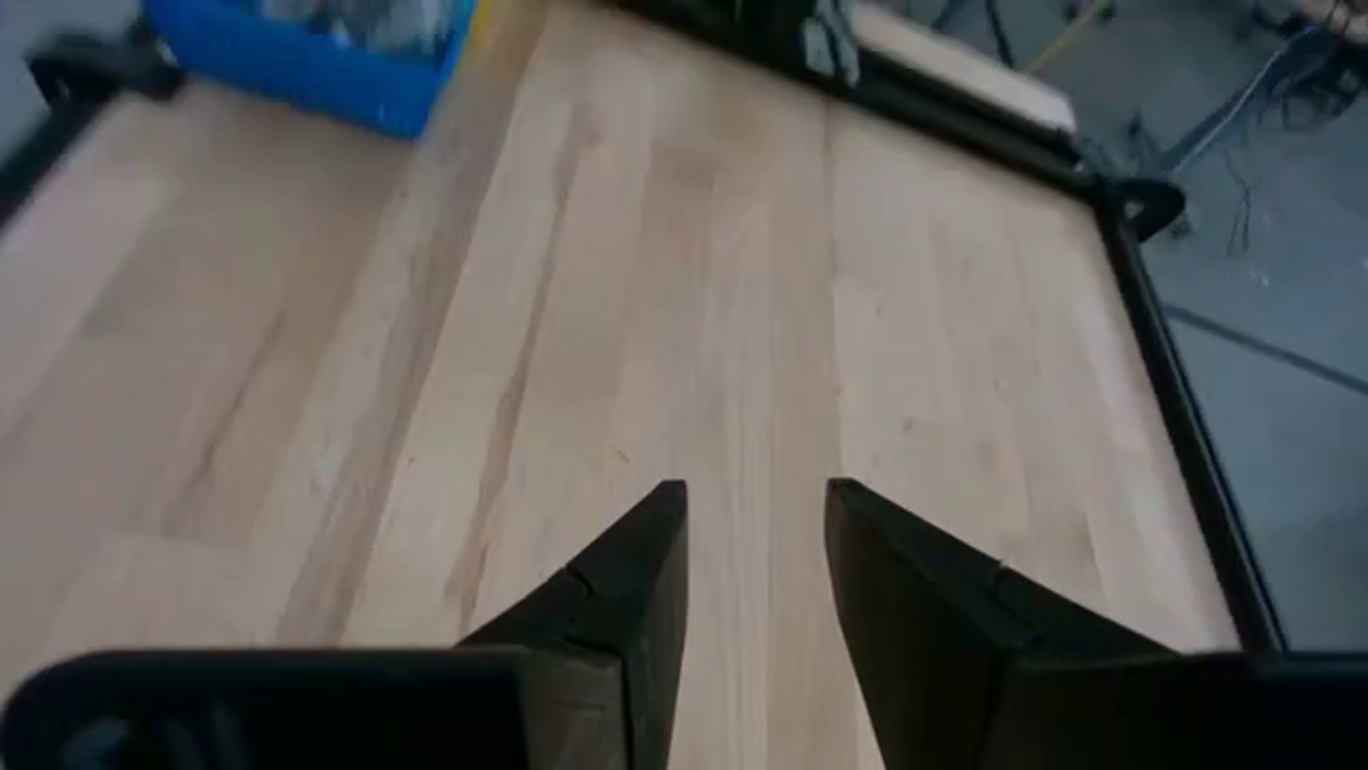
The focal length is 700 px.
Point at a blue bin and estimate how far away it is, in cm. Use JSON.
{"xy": [263, 54], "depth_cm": 35.3}
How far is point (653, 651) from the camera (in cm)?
7.0
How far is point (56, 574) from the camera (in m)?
0.25
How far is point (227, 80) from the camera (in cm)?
36.9
